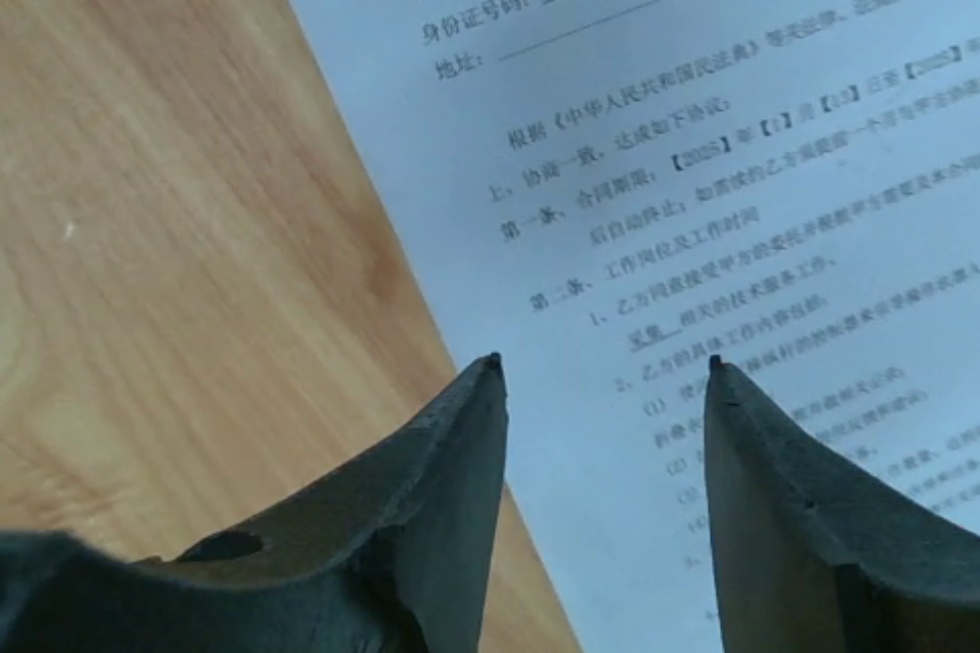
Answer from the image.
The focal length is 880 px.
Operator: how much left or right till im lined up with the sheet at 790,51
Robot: 0.040 meters right
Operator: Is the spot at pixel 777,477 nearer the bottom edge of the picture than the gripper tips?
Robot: Yes
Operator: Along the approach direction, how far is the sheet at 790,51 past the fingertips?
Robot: Around 0.080 meters
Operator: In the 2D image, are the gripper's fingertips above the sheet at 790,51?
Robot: No
